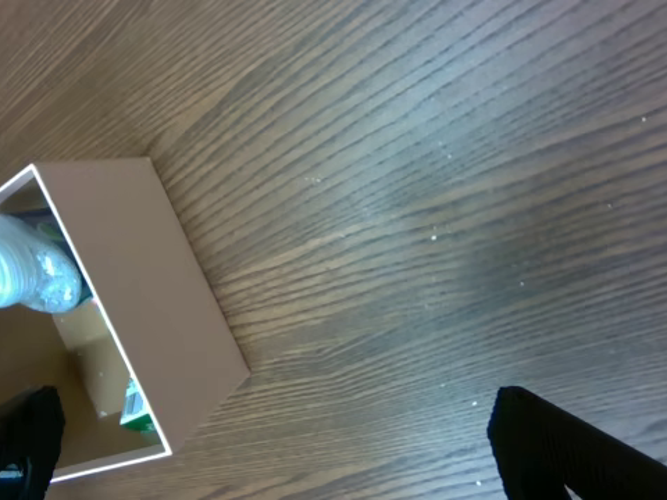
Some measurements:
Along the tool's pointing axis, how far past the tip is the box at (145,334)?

Looks like 155 millimeters.

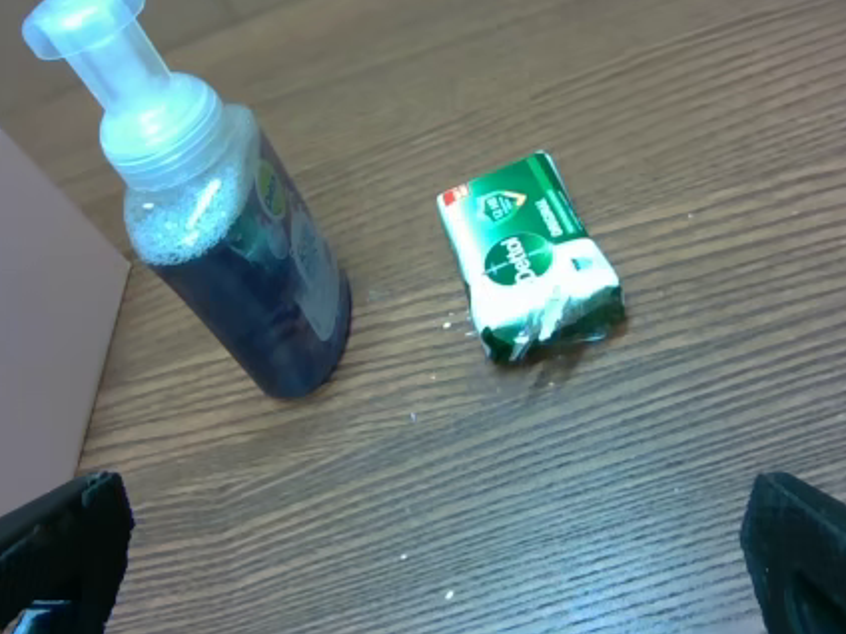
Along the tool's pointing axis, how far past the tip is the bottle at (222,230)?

Looks like 126 millimeters.

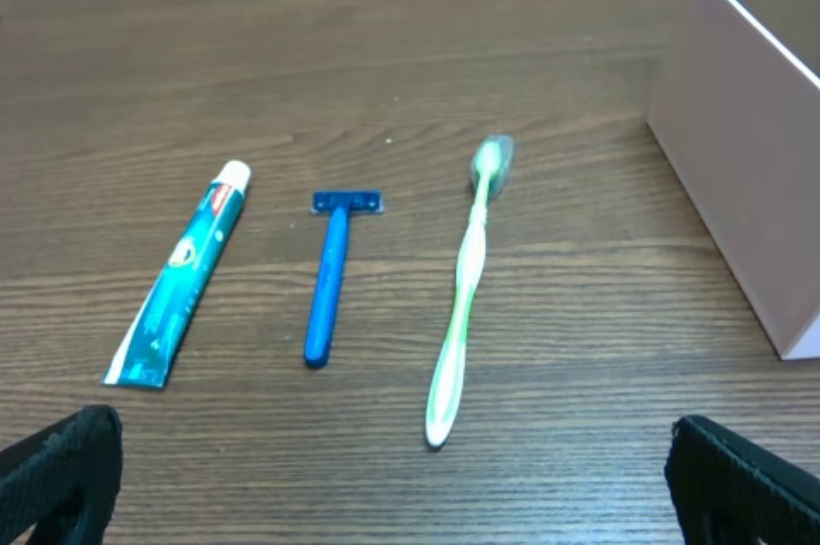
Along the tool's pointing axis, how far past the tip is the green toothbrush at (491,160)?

Looks like 241 millimeters.

